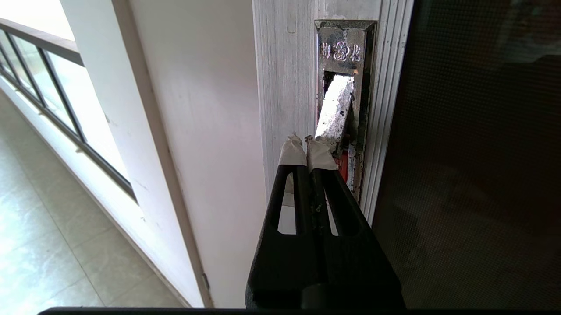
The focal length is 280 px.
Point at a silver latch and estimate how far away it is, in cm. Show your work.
Position in the image: (335, 107)
Edge pixels: (327, 139), (343, 76)
Apparent size = sqrt((343 - 327)^2 + (139 - 76)^2) = 65 px
Actual size: about 3.1 cm
Distance from the camera = focal length * actual size / apparent size = 280 * 3.1 / 65 = 13.4 cm
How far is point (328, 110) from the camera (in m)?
0.135
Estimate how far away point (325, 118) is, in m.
0.136
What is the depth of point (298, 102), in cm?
15.6
